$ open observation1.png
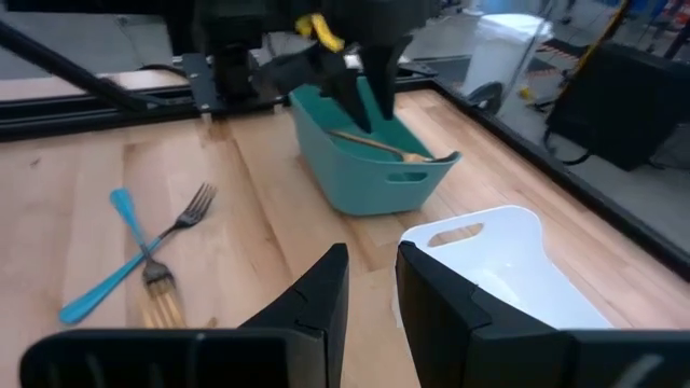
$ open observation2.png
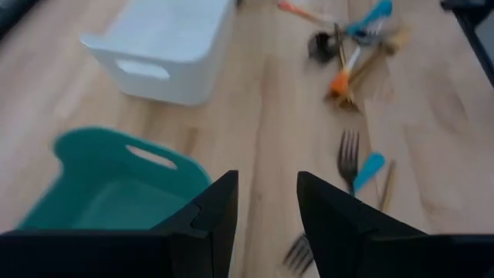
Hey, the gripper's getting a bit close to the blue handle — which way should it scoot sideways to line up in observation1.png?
Left
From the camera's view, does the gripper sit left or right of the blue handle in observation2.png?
Left
